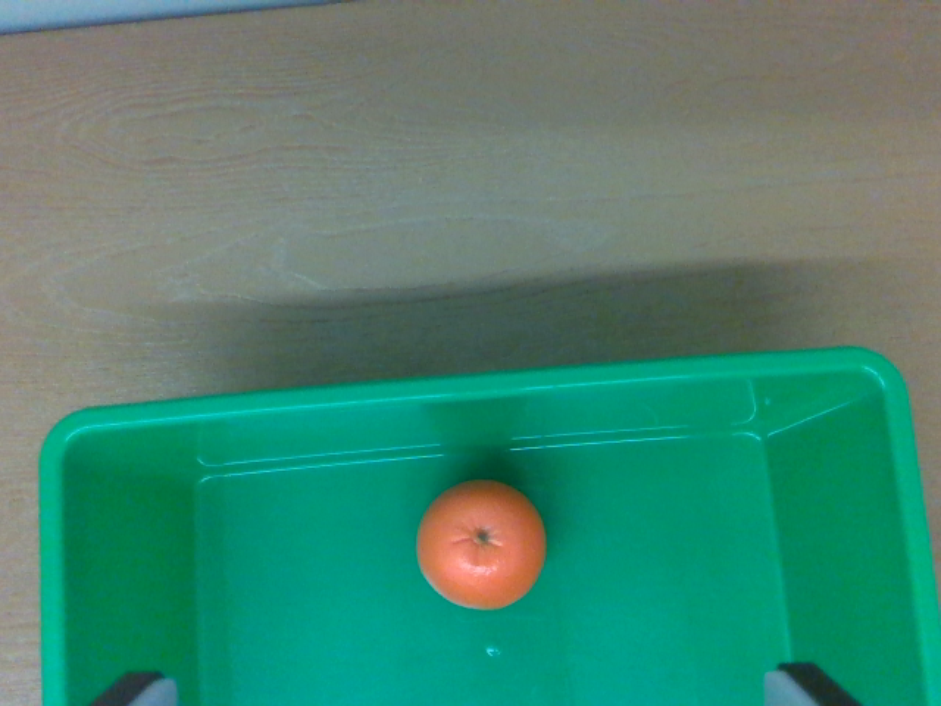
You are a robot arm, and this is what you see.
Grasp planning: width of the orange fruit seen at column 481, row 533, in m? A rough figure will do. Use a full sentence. The orange fruit seen at column 481, row 533 measures 0.07 meters across.
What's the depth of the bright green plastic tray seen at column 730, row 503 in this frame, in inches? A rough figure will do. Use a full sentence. The bright green plastic tray seen at column 730, row 503 is at a depth of 21 inches.
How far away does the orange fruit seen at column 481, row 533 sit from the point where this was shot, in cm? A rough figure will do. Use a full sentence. The distance between the lens and the orange fruit seen at column 481, row 533 is 47 centimeters.
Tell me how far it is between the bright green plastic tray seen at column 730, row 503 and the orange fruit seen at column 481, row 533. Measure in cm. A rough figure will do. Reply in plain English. Straight-line distance, the bright green plastic tray seen at column 730, row 503 to the orange fruit seen at column 481, row 533: 16 centimeters.
